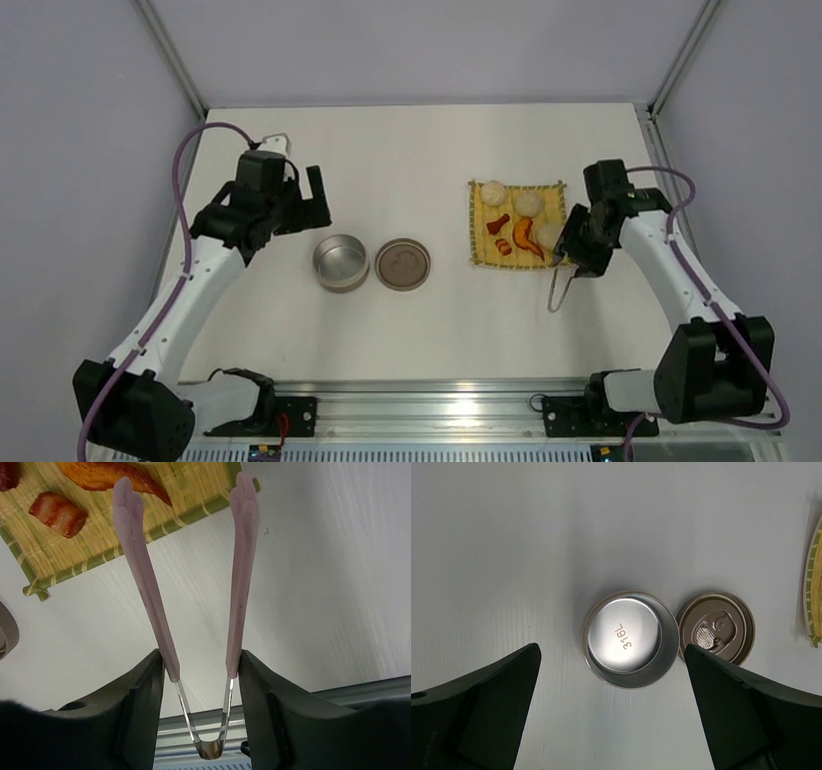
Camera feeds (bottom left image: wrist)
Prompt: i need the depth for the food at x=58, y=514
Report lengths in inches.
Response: Estimated at 7.8 in.

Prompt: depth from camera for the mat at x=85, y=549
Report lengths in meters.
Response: 0.229 m or so.

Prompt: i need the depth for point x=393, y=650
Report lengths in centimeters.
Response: I'd estimate 24.5 cm.

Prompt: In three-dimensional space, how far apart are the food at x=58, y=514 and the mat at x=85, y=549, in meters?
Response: Looks like 0.036 m.

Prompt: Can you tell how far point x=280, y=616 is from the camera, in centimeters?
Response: It's roughly 24.5 cm from the lens.

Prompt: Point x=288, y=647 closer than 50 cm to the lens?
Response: Yes

